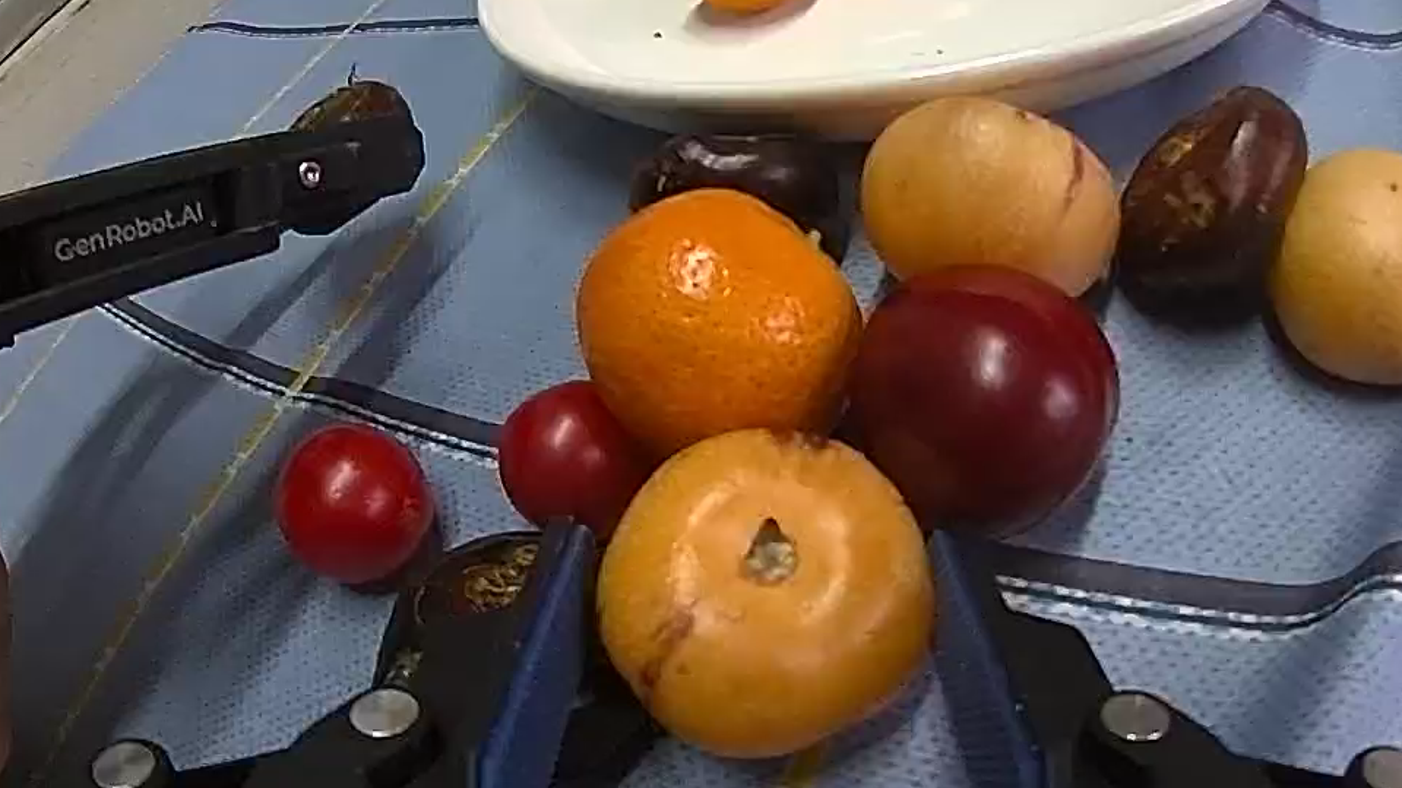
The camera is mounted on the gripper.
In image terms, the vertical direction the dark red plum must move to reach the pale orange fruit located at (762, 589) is down.
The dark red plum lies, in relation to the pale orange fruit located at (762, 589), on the right side of it in the image.
